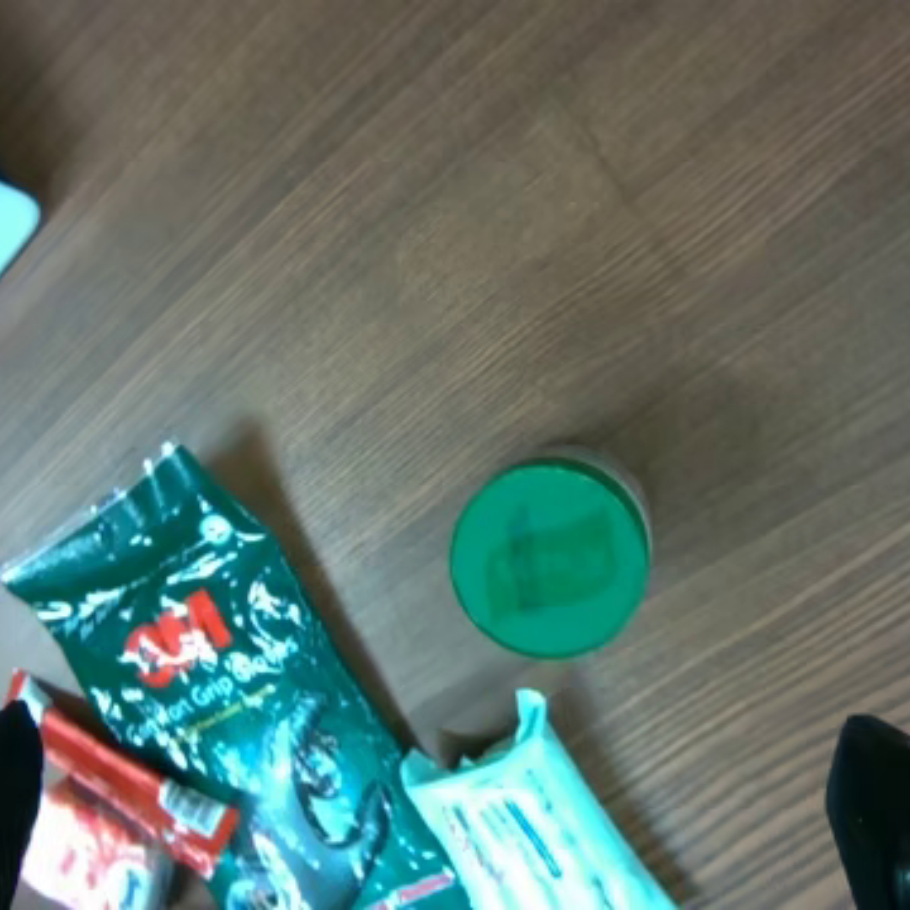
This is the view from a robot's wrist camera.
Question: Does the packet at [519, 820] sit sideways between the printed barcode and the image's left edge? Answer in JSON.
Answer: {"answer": "no"}

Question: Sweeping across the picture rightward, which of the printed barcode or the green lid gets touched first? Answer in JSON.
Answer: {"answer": "the printed barcode"}

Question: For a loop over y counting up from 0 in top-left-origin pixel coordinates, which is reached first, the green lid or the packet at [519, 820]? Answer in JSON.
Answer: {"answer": "the green lid"}

